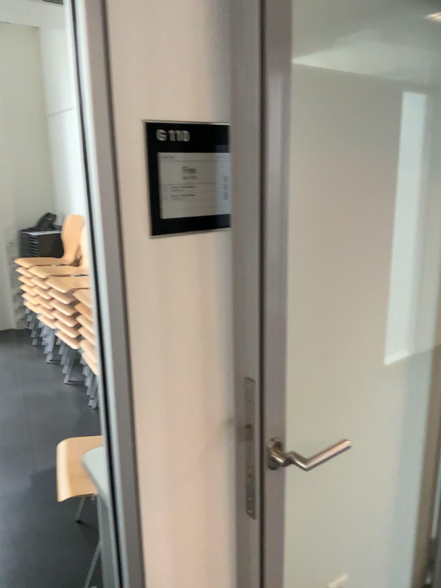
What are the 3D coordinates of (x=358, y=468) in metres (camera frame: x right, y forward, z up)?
(0.43, 1.50, -0.56)

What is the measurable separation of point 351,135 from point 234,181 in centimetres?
46

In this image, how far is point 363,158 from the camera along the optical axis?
125 cm

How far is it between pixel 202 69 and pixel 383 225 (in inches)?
26.6

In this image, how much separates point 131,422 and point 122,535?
0.26m

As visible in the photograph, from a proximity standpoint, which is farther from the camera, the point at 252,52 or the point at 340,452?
the point at 340,452

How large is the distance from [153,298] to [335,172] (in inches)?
21.9

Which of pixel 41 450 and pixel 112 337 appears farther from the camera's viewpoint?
pixel 41 450

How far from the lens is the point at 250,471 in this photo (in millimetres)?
1056

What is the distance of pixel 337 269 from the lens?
1273 millimetres

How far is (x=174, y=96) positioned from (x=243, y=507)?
87 cm

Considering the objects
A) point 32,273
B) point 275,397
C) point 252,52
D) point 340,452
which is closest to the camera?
point 252,52

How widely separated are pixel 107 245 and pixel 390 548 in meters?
1.49

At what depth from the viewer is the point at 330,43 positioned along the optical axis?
1121mm

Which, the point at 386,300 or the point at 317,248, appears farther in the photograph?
the point at 386,300

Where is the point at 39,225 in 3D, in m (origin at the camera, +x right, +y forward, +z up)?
(-0.88, 2.38, 0.30)

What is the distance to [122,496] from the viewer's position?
1.05 m

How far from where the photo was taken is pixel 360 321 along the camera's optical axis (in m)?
1.37

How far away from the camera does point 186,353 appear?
1.05m

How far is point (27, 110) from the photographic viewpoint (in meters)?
2.32

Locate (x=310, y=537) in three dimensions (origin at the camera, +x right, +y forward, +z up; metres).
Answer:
(0.26, 1.43, -0.73)

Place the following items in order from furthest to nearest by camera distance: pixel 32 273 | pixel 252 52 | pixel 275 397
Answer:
pixel 32 273 → pixel 275 397 → pixel 252 52

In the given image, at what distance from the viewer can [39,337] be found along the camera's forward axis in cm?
247
